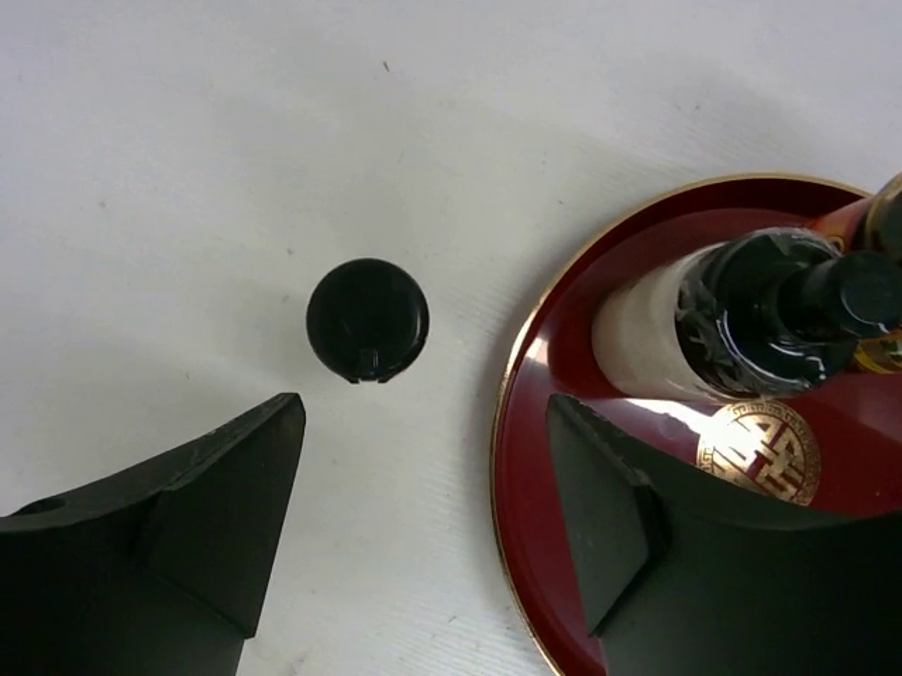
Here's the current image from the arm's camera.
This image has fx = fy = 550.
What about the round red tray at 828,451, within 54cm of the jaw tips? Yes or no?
Yes

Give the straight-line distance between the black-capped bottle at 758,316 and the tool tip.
11.5cm

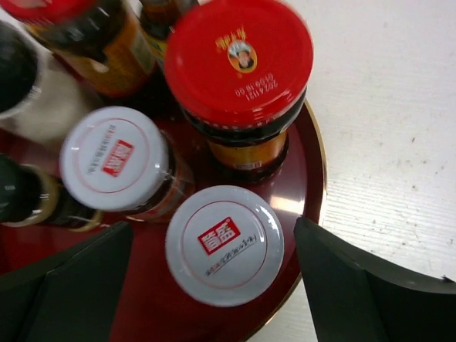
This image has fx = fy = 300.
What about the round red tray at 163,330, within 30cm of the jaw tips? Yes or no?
Yes

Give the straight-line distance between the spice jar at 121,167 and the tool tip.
6.5cm

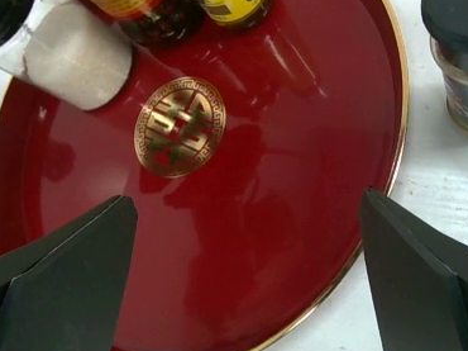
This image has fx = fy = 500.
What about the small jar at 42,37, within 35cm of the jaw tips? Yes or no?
Yes

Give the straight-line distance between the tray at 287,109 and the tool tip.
15.4cm

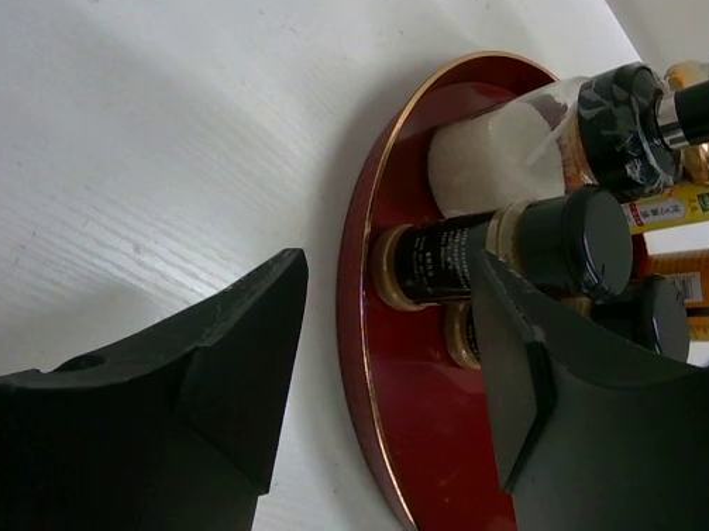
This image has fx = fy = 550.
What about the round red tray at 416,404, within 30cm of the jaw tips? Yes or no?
Yes

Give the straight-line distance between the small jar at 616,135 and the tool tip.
11.9cm

